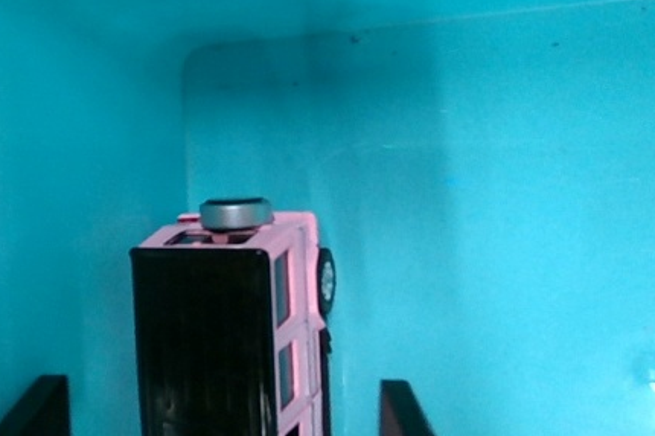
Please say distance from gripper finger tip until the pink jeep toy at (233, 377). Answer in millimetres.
12 millimetres

